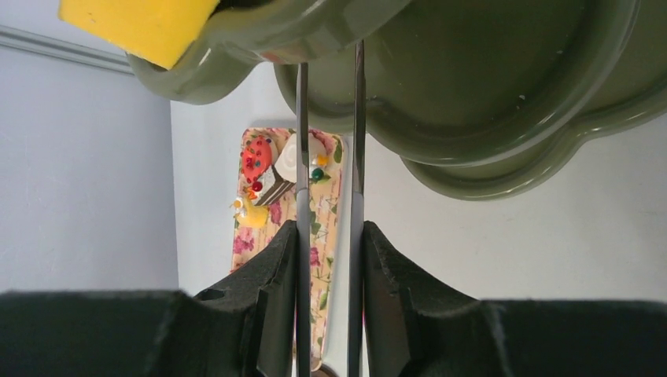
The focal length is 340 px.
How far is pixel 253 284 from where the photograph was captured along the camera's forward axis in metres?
0.08

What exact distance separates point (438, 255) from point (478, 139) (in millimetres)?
184

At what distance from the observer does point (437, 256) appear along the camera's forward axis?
0.32m

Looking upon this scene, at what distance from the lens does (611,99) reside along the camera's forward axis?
224 mm

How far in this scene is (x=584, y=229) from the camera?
24.0 centimetres

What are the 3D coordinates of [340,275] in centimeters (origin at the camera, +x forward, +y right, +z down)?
(40.1, 0.5, 10.2)

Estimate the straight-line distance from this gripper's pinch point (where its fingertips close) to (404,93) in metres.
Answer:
0.09

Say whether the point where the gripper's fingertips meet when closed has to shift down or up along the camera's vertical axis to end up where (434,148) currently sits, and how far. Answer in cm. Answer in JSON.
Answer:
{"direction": "up", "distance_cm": 3.7}

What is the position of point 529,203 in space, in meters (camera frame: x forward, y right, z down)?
(0.265, 0.152, 0.011)

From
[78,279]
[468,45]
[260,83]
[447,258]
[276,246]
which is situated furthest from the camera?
[78,279]

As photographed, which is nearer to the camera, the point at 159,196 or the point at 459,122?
the point at 459,122

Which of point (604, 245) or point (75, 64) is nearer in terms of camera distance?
point (604, 245)

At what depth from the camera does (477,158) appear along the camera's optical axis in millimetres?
160

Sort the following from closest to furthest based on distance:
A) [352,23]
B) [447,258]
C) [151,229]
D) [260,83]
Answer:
1. [352,23]
2. [447,258]
3. [260,83]
4. [151,229]

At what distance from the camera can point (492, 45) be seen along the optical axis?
6.09 inches

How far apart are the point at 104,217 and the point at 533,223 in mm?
764

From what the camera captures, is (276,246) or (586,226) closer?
(276,246)

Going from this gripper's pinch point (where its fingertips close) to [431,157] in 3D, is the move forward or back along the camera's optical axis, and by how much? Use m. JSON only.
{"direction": "forward", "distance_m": 0.027}

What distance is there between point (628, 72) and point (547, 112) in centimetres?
13.5

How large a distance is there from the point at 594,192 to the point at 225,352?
27.4cm

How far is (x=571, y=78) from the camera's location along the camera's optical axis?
135 mm

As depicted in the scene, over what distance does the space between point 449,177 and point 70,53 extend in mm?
768

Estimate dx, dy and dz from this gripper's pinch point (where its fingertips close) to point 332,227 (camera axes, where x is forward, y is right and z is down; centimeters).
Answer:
(25.7, -0.3, 2.9)

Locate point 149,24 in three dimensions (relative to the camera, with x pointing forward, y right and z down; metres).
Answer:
(0.097, -0.054, -0.047)

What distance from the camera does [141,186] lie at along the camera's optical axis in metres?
0.75

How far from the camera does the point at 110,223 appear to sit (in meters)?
0.70

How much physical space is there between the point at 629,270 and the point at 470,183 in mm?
119
